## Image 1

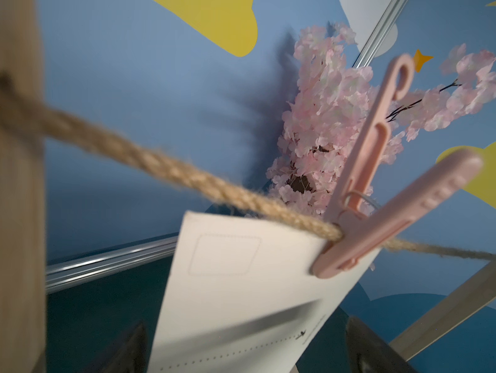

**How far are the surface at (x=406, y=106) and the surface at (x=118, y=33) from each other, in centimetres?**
The distance is about 51 centimetres.

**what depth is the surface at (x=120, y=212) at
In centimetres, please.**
Roughly 41 centimetres from the viewpoint.

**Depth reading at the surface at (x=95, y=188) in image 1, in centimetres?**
About 35 centimetres.

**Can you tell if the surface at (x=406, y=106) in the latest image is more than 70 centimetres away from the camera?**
Nope.

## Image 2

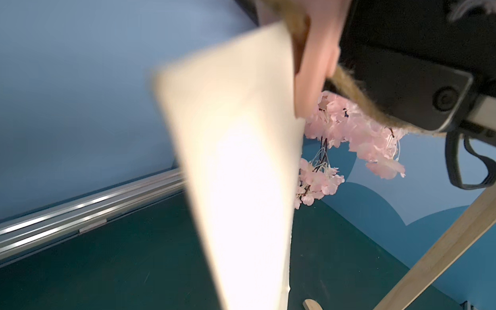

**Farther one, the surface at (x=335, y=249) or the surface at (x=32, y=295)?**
The surface at (x=335, y=249) sits farther back.

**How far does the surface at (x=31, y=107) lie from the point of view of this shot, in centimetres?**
Roughly 36 centimetres.

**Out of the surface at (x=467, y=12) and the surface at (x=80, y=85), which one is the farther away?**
The surface at (x=80, y=85) is deeper.

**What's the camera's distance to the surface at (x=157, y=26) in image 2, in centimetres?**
The depth is 43 centimetres.

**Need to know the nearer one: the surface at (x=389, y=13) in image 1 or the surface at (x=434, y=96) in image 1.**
That's the surface at (x=434, y=96) in image 1.

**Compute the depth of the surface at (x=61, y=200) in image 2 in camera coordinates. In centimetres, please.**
I'd estimate 45 centimetres.

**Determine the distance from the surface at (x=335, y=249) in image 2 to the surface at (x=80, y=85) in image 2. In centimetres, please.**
Straight line: 60 centimetres.

